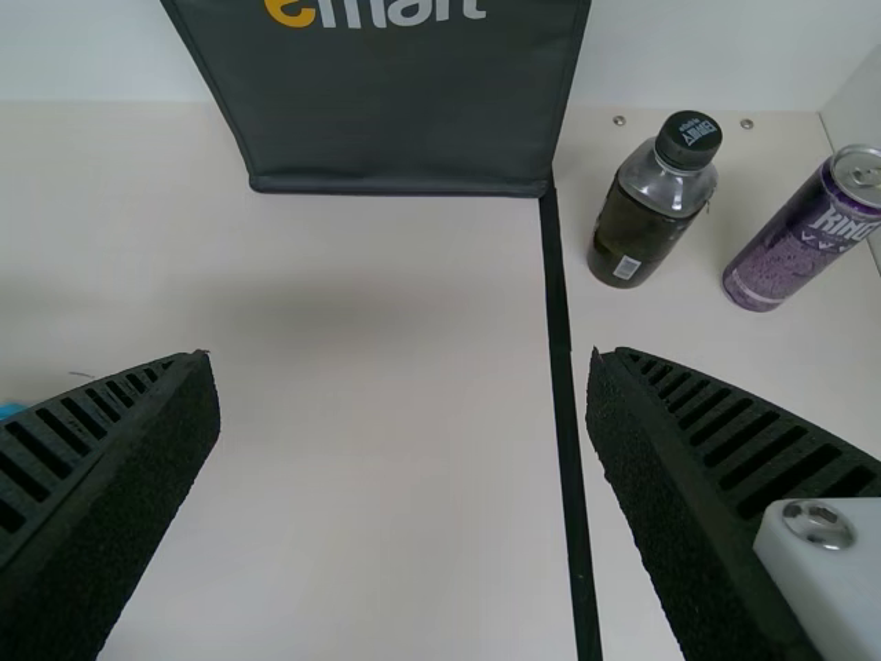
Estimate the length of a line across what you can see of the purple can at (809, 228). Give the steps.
Actual span: about 5.4 cm
Opposite edges: (785, 205), (839, 256)
Apparent span = sqrt((839 - 785)^2 + (256 - 205)^2) = 74 px
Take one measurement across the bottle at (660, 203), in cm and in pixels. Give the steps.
Actual span: about 6.6 cm
Opposite edges: (618, 171), (688, 224)
Apparent span = sqrt((688 - 618)^2 + (224 - 171)^2) = 88 px
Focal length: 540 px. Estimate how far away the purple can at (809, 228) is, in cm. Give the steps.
Distance = focal length * actual span / apparent span = 540 * 5.4 / 74 = 39.4 cm
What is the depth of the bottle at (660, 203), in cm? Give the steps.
Distance = focal length * actual span / apparent span = 540 * 6.6 / 88 = 40.5 cm
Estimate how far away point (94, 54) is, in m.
0.54
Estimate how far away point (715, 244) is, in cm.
52.5
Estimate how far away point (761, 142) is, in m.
0.58
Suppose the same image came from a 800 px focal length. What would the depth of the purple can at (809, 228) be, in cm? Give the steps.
Distance = focal length * actual span / apparent span = 800 * 5.4 / 74 = 58.4 cm
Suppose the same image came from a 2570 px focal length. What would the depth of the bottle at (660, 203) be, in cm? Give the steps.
Distance = focal length * actual span / apparent span = 2570 * 6.6 / 88 = 192.8 cm
